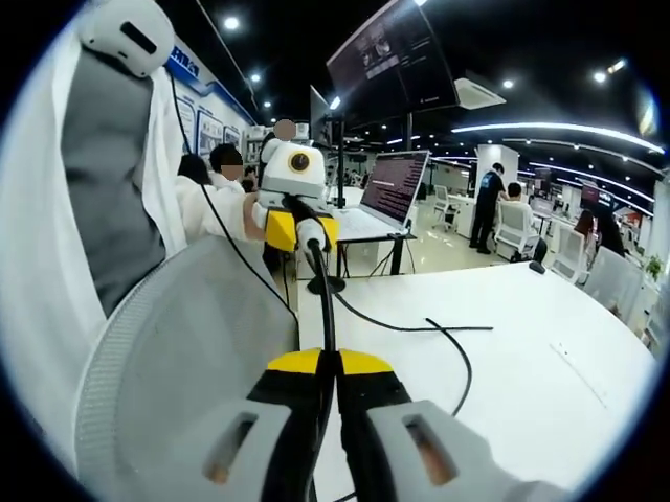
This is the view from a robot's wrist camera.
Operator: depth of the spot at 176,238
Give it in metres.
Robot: 0.24
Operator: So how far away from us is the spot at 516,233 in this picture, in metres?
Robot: 1.94
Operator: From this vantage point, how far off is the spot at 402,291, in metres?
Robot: 0.59
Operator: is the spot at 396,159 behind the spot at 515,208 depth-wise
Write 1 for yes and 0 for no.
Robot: 0
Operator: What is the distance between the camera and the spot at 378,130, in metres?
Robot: 4.24
